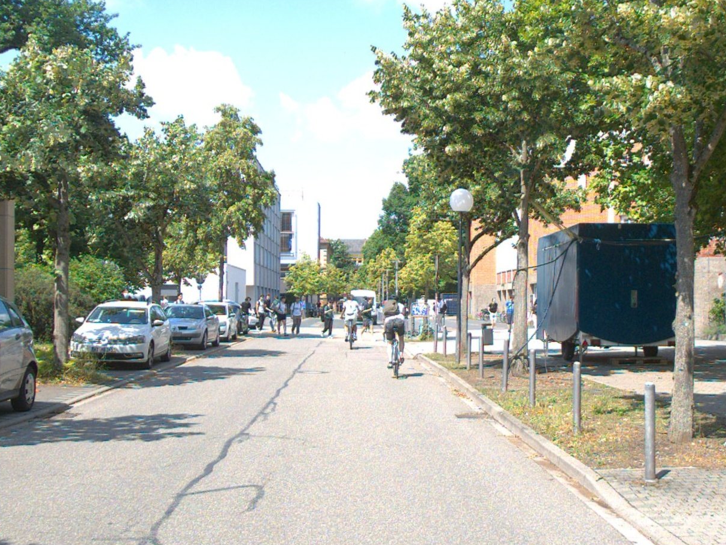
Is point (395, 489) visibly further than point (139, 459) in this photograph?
No

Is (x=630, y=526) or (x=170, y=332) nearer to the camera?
(x=630, y=526)

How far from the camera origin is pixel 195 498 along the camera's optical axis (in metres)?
7.52

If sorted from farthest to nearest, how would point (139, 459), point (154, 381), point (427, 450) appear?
point (154, 381) → point (427, 450) → point (139, 459)

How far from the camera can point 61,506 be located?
7.29m

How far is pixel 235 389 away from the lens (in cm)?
1742

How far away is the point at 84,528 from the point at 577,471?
4.29 m

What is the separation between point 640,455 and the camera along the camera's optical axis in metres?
9.18

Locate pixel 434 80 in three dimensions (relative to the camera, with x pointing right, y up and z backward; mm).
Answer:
(1346, 3458, -18368)

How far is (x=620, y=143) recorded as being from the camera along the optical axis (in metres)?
17.7

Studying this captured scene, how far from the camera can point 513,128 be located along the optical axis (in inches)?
683

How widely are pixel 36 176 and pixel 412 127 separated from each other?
23.7ft

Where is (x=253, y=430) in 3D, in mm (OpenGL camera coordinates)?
(-1321, -1825, -11652)

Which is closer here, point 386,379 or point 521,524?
point 521,524

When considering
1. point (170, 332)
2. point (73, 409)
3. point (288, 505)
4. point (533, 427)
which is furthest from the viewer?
point (170, 332)

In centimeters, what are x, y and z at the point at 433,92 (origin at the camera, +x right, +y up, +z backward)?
(133, 322, -1826)

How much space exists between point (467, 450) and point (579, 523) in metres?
3.44

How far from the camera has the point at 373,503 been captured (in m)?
7.30

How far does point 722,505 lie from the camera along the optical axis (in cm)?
704

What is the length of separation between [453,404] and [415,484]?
271 inches

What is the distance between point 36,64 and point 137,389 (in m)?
5.98

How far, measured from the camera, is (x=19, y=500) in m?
7.55

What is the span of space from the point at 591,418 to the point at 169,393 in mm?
7799
